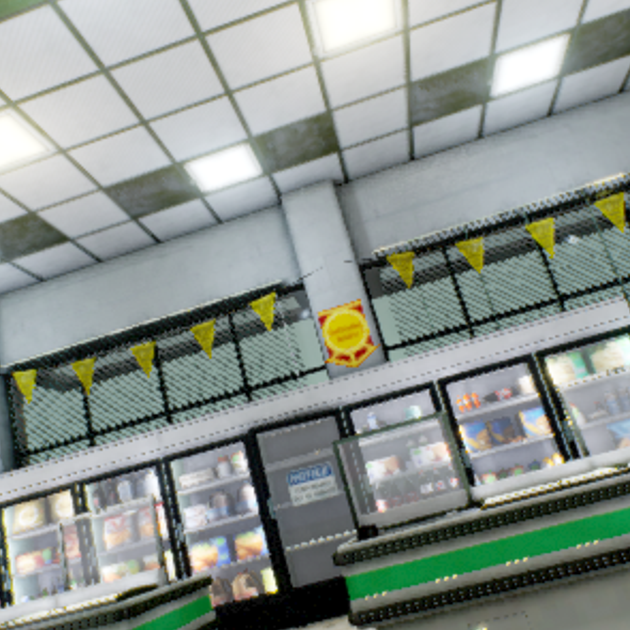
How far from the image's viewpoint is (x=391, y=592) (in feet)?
9.43

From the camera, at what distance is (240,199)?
8757mm

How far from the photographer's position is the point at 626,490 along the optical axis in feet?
9.25

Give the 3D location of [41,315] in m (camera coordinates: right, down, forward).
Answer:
(-3.83, 0.00, 9.34)

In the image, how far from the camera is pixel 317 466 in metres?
7.02

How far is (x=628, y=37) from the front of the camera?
766 centimetres

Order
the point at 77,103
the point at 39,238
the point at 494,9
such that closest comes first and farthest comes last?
the point at 77,103
the point at 494,9
the point at 39,238

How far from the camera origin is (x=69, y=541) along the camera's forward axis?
7611 mm

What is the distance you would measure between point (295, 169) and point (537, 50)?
2.96 metres

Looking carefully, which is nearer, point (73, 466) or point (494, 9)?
point (494, 9)

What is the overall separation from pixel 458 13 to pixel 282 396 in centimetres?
413

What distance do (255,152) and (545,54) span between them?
3312 millimetres

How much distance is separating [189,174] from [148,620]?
5595mm

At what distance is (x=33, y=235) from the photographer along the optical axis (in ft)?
26.9

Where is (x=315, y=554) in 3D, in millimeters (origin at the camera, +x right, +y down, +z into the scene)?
(-20, 2651, 7542)

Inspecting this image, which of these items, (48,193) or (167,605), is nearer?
(167,605)

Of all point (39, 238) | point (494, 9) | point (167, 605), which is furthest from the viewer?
point (39, 238)

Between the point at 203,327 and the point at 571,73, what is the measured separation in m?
5.28

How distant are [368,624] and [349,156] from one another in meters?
6.49

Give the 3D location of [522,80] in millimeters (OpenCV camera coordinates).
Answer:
(2317, -2653, 7894)

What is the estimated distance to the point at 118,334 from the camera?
9.09m

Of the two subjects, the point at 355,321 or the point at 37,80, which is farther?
the point at 355,321

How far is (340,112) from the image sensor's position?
7.49 metres
